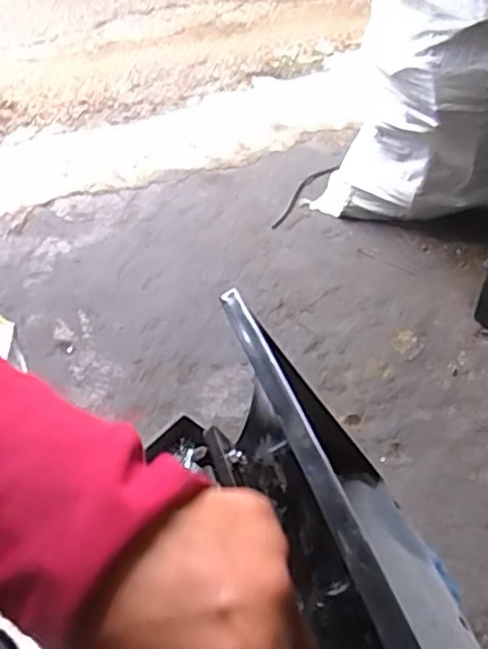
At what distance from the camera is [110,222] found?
4.722 feet

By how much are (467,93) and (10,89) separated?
65.89 inches

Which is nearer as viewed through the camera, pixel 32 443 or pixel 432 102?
pixel 32 443

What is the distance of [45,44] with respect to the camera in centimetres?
255.9

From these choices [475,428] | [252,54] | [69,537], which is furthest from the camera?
[252,54]

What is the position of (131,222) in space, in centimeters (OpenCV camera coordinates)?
(-24.5, -22.5, 143.7)

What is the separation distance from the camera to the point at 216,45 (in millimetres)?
2669

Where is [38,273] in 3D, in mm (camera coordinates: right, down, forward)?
(-401, -102, 1301)

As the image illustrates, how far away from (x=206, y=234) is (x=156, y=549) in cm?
119.8

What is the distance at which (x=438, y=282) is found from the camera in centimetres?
130.5

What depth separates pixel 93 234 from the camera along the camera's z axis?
1408 millimetres

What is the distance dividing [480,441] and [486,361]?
0.197m

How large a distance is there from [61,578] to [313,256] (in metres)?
1.189

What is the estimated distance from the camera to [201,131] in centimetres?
183.4

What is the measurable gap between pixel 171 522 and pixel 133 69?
2454 mm

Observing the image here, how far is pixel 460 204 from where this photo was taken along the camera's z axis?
52.24 inches

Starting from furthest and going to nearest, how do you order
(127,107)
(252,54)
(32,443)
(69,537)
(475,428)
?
(252,54) → (127,107) → (475,428) → (32,443) → (69,537)

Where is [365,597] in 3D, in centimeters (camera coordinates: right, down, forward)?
(4.0, 8.8, 21.3)

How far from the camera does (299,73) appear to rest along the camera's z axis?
2.325 m

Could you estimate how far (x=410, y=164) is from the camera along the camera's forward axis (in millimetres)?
1354

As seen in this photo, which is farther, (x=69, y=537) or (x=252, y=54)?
(x=252, y=54)

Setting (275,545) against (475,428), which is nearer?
(275,545)

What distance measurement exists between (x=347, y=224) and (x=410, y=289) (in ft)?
0.797
